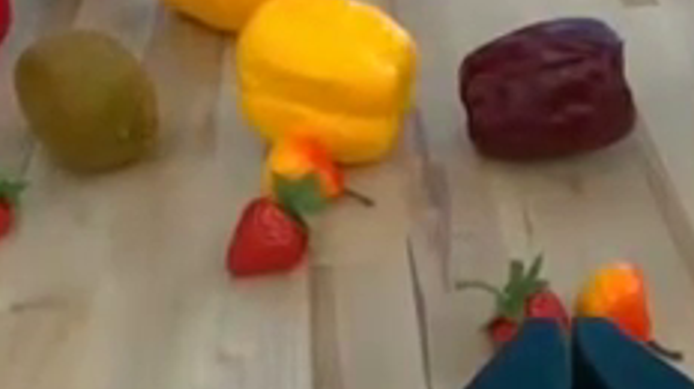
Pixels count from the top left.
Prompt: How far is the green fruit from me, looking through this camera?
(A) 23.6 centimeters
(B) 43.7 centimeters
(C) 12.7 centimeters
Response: B

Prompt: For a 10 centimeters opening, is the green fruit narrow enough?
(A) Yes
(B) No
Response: A

